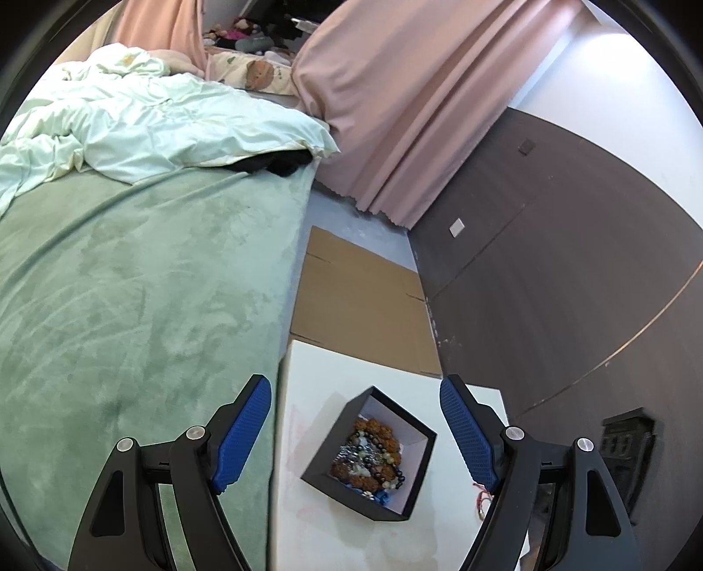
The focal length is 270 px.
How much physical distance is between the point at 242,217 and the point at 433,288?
1106 millimetres

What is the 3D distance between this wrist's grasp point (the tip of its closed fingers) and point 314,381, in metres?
0.186

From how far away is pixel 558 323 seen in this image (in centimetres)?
67.6

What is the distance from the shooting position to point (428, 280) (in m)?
1.409

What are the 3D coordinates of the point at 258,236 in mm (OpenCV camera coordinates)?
(-154, -111, 411)

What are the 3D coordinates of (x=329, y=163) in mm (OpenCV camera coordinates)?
(-134, -797, 1364)

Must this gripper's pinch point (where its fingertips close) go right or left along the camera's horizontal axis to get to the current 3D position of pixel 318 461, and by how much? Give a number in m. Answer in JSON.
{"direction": "left", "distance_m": 0.033}

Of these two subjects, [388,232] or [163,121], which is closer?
[163,121]

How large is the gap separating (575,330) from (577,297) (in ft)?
0.357

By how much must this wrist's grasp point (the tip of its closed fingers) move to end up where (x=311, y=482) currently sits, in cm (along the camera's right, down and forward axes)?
(-4.0, 13.4, 8.5)

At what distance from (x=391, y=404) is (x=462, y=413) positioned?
19.9 cm

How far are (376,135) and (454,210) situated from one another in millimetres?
594

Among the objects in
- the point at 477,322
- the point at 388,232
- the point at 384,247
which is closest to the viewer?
the point at 477,322

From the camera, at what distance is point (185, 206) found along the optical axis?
35.8cm

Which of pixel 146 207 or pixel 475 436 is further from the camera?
pixel 146 207

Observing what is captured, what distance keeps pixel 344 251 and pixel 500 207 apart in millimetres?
778

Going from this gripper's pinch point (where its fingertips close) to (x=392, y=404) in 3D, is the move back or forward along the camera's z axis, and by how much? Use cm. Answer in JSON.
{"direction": "forward", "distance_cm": 14.3}

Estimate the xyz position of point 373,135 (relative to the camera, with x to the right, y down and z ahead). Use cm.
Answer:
(10.3, -90.1, 122.4)

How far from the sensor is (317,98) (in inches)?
41.26

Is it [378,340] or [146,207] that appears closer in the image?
[146,207]

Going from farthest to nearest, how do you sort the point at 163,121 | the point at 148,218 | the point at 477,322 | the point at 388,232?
the point at 388,232 > the point at 477,322 > the point at 163,121 > the point at 148,218

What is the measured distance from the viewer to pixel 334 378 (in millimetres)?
320

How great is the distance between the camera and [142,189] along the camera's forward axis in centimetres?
32.4

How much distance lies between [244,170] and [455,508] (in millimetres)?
709

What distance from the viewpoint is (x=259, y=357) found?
289 mm

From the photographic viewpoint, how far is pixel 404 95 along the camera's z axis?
1037mm

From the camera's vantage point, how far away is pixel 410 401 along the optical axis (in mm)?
359
